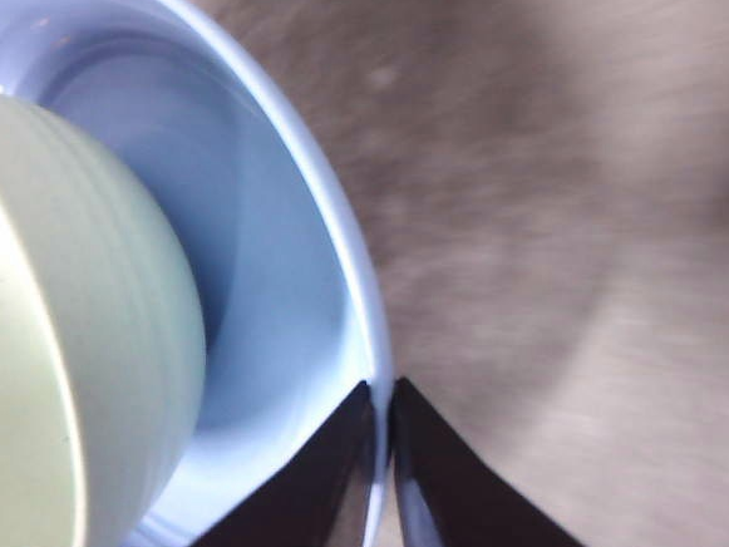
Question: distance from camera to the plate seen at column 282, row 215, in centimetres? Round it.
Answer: Depth: 15 cm.

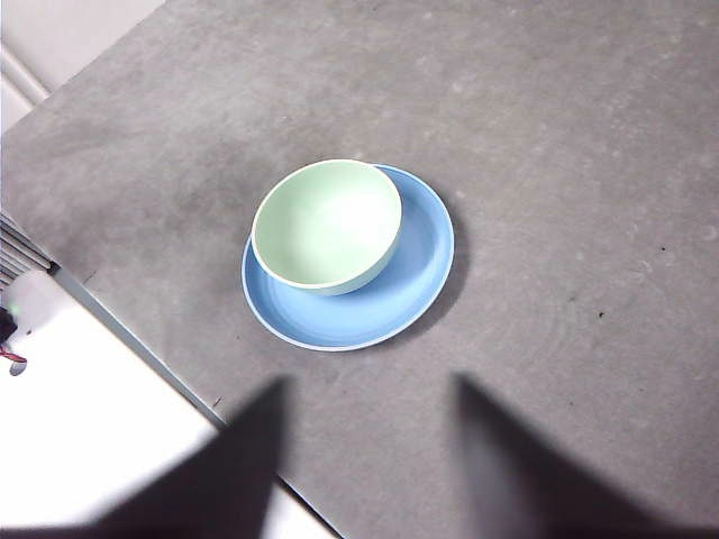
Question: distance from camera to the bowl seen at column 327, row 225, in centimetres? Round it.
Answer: Depth: 49 cm.

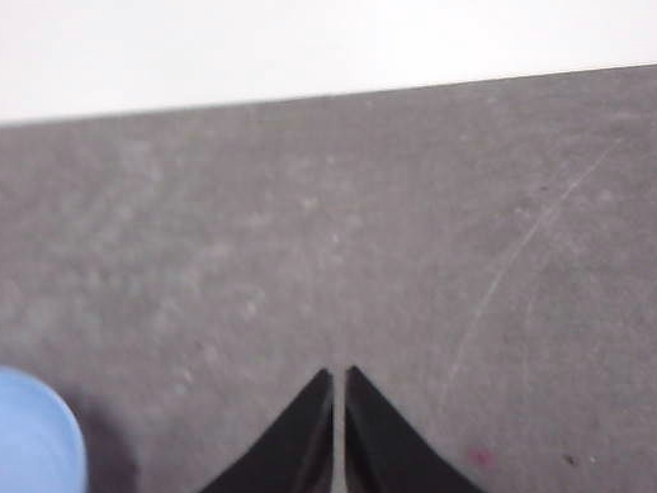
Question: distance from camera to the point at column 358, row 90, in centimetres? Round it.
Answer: Depth: 69 cm.

